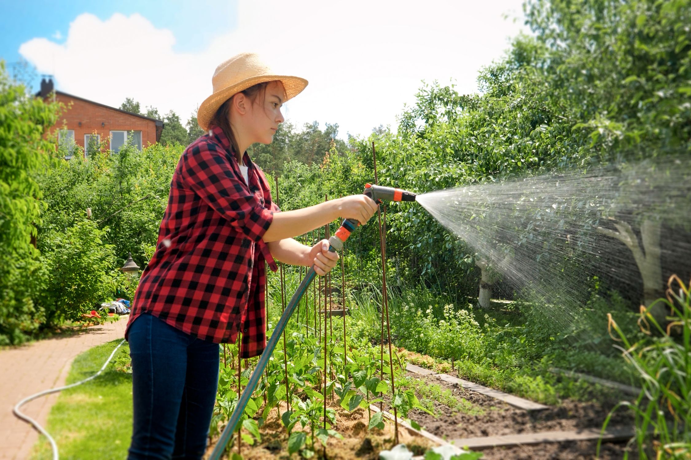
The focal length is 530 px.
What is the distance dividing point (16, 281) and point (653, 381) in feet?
5.98

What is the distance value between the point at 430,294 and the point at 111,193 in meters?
4.35

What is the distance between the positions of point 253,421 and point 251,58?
5.72 ft

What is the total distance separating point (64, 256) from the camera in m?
1.84

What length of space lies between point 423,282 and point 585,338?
4.24m

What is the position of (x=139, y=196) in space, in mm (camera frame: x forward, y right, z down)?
(2387, -928, -152)

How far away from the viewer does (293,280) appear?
6.55m

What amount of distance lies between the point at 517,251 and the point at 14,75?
3297 millimetres

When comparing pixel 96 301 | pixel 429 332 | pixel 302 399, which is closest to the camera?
pixel 96 301

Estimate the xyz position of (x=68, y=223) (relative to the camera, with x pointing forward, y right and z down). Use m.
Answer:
(1.89, -0.99, -0.02)

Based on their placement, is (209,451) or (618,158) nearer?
(618,158)

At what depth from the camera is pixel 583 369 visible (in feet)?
5.72

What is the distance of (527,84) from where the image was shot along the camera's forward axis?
6.63 feet

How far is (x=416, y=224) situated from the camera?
5398mm

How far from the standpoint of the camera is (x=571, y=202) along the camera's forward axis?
8.66 ft

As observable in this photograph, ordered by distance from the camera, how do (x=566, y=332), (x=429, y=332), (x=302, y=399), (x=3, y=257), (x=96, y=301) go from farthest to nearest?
(x=429, y=332) > (x=302, y=399) > (x=566, y=332) > (x=96, y=301) > (x=3, y=257)

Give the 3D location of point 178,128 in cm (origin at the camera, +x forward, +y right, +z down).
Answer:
(473, -149, -91)

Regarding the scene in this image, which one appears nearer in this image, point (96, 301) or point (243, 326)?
point (96, 301)

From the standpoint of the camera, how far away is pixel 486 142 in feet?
13.5

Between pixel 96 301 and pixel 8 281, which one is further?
pixel 96 301

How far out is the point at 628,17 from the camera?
1.41m

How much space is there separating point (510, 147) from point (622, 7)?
2.06m

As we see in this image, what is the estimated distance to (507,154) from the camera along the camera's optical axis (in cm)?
387
